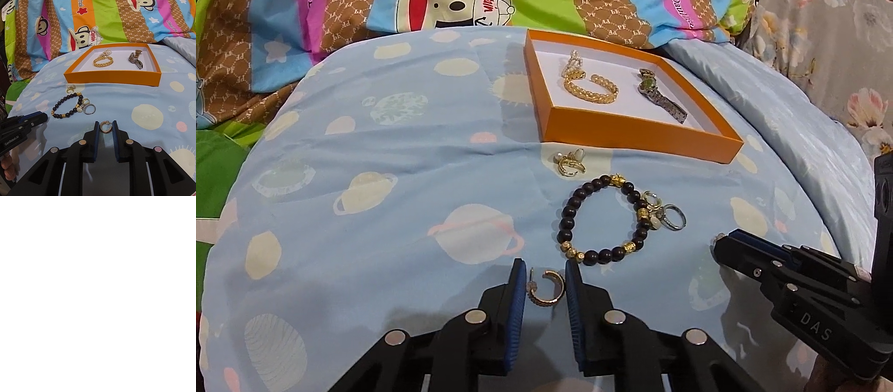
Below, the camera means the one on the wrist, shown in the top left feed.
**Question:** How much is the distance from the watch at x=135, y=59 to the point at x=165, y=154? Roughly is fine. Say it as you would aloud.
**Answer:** two hundred thirty-two millimetres

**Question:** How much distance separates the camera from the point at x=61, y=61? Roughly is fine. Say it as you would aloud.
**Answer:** three hundred eighty-five millimetres

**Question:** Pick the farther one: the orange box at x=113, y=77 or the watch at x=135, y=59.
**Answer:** the watch

